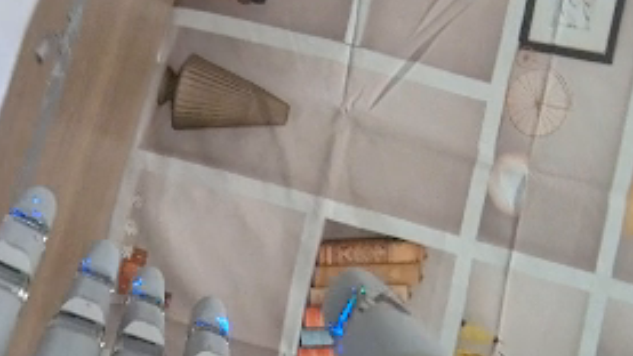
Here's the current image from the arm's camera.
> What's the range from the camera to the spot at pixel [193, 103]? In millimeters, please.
538
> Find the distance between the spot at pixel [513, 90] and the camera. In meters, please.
0.627
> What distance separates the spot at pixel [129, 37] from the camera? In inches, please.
15.4
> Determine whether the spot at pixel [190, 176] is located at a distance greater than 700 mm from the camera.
No.
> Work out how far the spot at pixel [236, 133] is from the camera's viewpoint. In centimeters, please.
54.3
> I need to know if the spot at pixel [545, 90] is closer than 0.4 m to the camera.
No.
